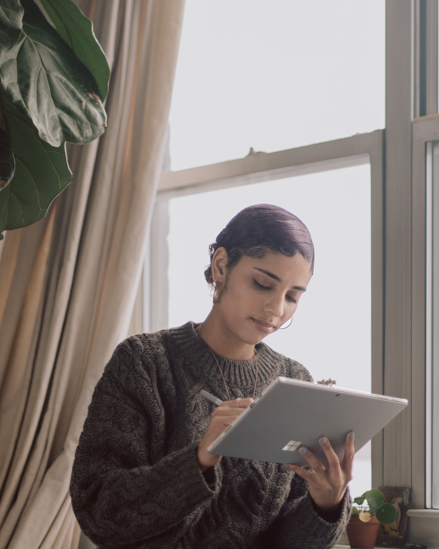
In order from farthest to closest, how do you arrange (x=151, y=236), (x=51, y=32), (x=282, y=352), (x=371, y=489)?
1. (x=151, y=236)
2. (x=282, y=352)
3. (x=371, y=489)
4. (x=51, y=32)

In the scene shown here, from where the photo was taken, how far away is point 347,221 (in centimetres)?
188

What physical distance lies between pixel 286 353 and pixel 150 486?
84 centimetres

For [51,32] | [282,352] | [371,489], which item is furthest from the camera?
[282,352]

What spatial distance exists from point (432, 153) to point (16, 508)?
1.33m

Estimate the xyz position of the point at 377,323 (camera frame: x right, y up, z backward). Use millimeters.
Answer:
(375, -117, -1745)

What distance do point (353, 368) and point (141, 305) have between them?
0.71m

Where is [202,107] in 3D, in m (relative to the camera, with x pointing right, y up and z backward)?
(-0.05, 0.50, -2.24)

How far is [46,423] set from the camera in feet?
6.18

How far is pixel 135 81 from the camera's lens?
83.3 inches

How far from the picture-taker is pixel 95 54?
122 centimetres

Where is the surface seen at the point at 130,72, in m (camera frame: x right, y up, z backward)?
(-0.25, 0.56, -2.10)

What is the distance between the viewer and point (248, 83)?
215cm

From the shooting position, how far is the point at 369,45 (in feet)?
6.34

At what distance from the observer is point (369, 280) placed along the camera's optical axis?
181 cm

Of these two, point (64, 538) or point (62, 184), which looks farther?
point (64, 538)

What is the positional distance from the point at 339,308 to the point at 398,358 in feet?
0.72

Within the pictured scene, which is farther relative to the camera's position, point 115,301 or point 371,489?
point 115,301

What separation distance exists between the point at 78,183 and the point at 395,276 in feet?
2.90

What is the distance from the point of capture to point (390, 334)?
172cm

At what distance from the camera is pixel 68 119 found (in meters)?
1.06

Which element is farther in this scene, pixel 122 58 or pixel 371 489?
pixel 122 58

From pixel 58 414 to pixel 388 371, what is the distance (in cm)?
84
